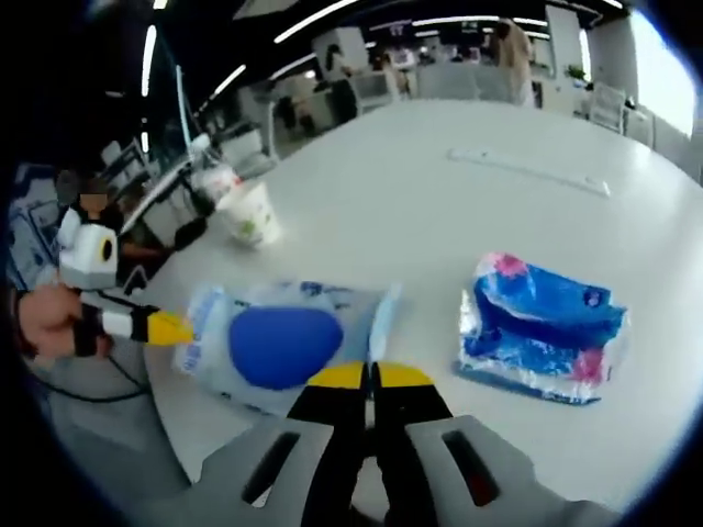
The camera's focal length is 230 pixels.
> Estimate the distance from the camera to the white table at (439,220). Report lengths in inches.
9.6 inches.
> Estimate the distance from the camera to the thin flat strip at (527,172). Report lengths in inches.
10.5 inches.
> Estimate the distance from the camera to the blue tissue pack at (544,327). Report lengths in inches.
4.6 inches.
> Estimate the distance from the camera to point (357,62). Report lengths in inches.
94.5 inches.
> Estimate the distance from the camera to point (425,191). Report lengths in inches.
11.4 inches.
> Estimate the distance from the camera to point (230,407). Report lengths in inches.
5.9 inches.
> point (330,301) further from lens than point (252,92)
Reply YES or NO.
NO.
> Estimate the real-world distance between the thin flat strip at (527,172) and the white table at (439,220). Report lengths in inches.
7.3 inches.
